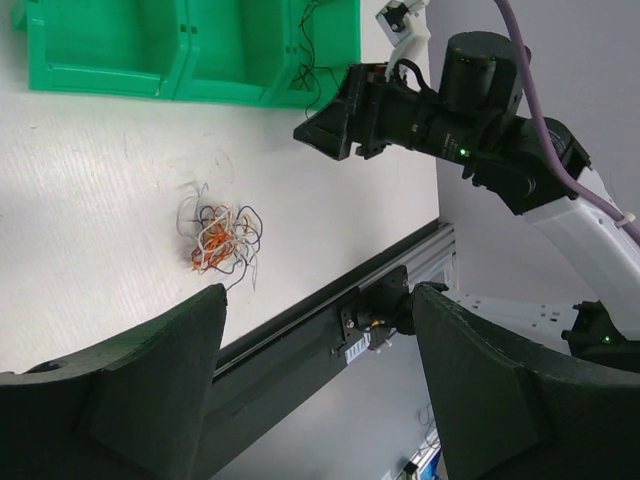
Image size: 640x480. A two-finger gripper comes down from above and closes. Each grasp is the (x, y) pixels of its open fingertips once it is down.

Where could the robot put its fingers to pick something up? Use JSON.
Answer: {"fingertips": [[196, 218], [228, 259]]}

